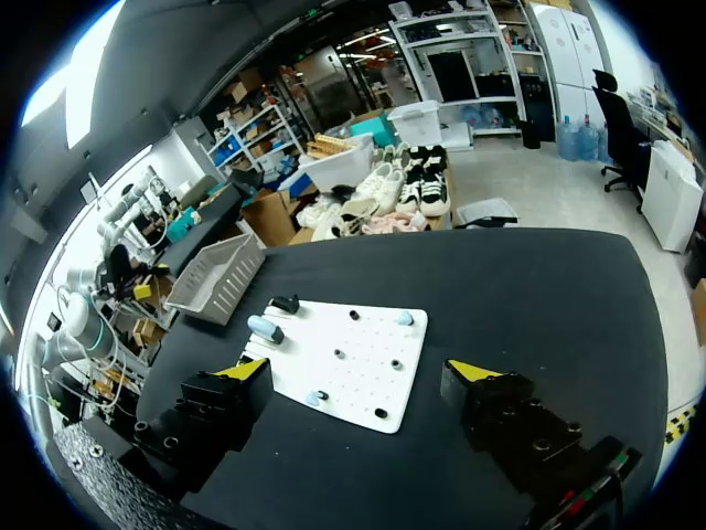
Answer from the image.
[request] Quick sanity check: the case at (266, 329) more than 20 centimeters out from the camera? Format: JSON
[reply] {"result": true}
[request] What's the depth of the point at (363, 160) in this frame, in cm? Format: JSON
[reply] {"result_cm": 113.4}
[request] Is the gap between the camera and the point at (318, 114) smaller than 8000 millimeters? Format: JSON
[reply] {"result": true}
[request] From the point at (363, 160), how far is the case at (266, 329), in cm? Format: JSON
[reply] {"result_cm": 108.6}
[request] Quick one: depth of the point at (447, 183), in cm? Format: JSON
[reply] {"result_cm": 85.8}
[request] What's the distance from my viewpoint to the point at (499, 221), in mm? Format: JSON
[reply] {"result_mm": 1095}
